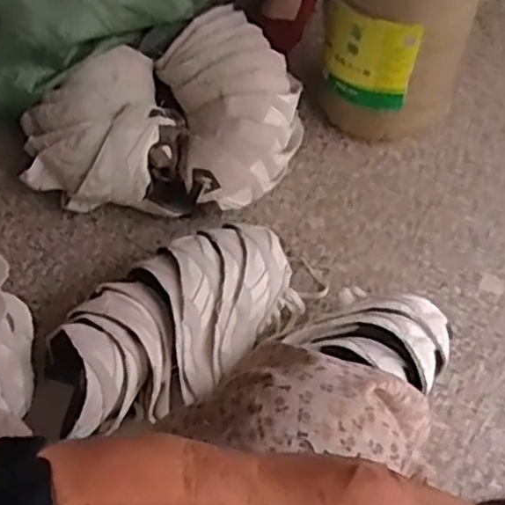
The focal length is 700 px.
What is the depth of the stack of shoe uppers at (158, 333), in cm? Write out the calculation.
Opposite edges: (26, 418), (288, 261)
Actual size ~ 36.6 cm
Apparent size = sqrt((288 - 26)**2 + (418 - 261)**2) = 305 px
Distance = focal length * actual size / apparent size = 700 * 36.6 / 305 = 84.0 cm
